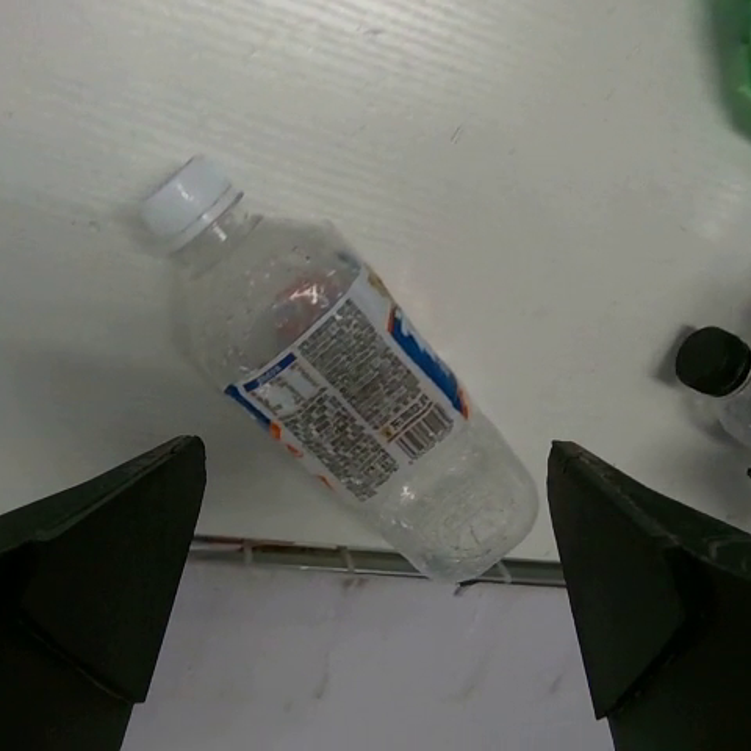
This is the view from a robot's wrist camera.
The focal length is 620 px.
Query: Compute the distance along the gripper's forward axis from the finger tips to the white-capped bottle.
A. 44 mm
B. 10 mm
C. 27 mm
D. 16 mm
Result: A. 44 mm
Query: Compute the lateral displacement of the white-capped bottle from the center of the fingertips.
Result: left 10 mm
